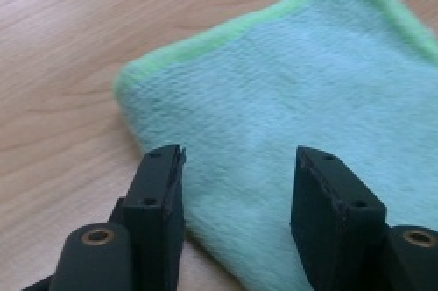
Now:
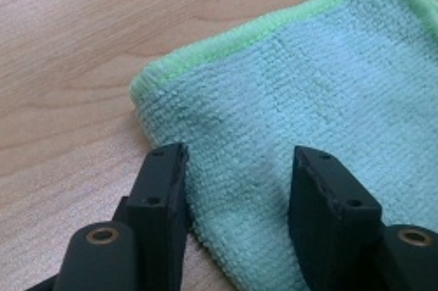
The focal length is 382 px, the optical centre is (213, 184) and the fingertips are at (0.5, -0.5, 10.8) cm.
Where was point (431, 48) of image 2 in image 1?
[393, 37]
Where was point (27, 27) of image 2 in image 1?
[29, 43]
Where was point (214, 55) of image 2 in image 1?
[186, 55]
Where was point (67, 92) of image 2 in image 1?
[64, 97]
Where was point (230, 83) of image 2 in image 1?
[200, 79]
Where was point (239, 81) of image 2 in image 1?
[210, 77]
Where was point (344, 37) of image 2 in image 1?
[310, 33]
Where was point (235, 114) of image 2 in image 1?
[204, 106]
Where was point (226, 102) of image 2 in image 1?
[196, 96]
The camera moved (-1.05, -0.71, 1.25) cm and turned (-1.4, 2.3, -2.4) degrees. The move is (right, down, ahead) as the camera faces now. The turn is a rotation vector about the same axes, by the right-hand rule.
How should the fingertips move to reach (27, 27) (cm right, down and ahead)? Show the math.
Match in image 1: (29, 43)
Lens distortion: small
With the camera's turn undone = (29, 43) rotated by (1.4, -2.3, 2.4) degrees = (14, 21)
Parallax in x = 14 - 27 = -13 px
Pixels from centre = 14 - 213 = -199 px
Depth = (focal length × move right - pixels from centre × move ahead) / parallax = (382 × (-1.05) - (-199) × 1.25) / (-13) = (-401.1 - (-248.75)) / (-13) = -152.35 / (-13) = 11.7 cm
Right of the camera = (x - centre x) × depth / focal length = (27 - 213) × 11.7 / 382 = -5.7 cm
Down from the camera = (y - centre y) × depth / focal length = (27 - 184) × 11.7 / 382 = -4.8 cm
Offset = (right, down, depth) - fingertips = (-5.7, -4.8, 11.7) - (0.5, -0.5, 10.8) = (-6.2, -4.3, 0.9) cm
Would the fingertips close on that exact spot? no
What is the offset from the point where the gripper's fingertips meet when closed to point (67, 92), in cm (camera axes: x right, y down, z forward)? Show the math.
Match in image 1: (64, 97)
Lens distortion: small
With the camera's turn undone = (64, 97) rotated by (1.4, -2.3, 2.4) degrees = (49, 79)
Parallax in x = 49 - 67 = -18 px
Pixels from centre = 49 - 213 = -164 px
Depth = (focal length × move right - pixels from centre × move ahead) / parallax = (382 × (-1.05) - (-164) × 1.25) / (-18) = (-401.1 - (-205)) / (-18) = -196.1 / (-18) = 10.9 cm
Right of the camera = (x - centre x) × depth / focal length = (67 - 213) × 10.9 / 382 = -4.2 cm
Down from the camera = (y - centre y) × depth / focal length = (92 - 184) × 10.9 / 382 = -2.6 cm
Offset = (right, down, depth) - fingertips = (-4.2, -2.6, 10.9) - (0.5, -0.5, 10.8) = (-4.7, -2.1, 0.1) cm
Would the fingertips close on that exact spot? no
